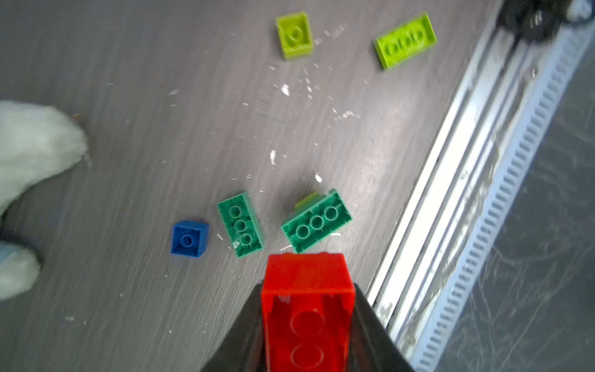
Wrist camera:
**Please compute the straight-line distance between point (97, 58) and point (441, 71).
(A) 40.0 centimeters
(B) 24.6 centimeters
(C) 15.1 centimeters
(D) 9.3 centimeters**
(A)

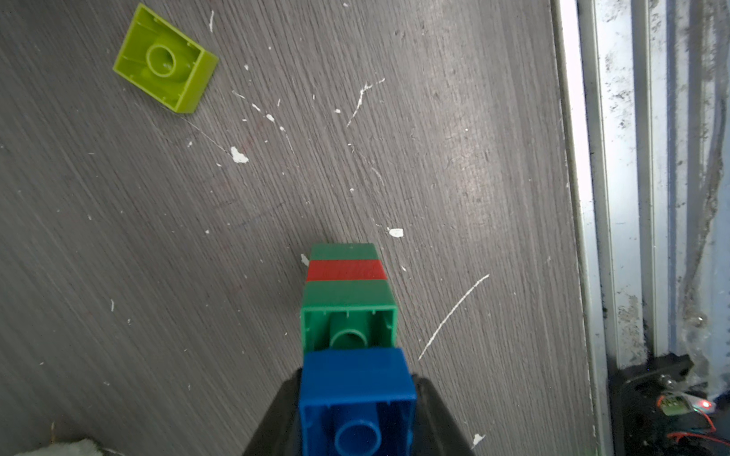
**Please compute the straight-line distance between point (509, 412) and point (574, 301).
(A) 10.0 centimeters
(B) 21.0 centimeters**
(A)

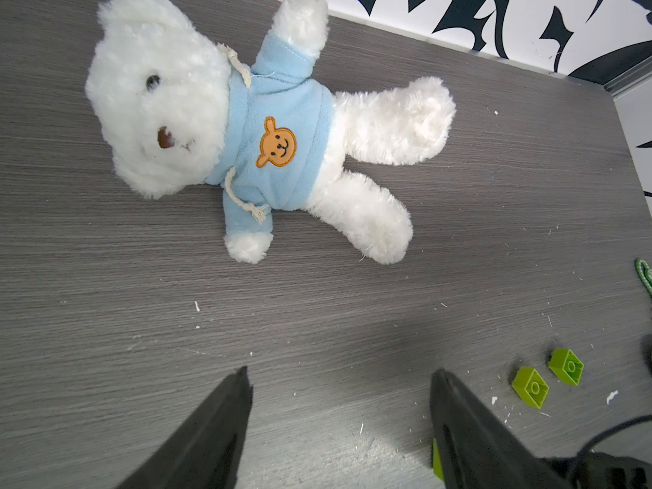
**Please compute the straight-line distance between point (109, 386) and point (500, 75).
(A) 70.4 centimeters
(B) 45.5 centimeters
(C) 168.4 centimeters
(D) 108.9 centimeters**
(A)

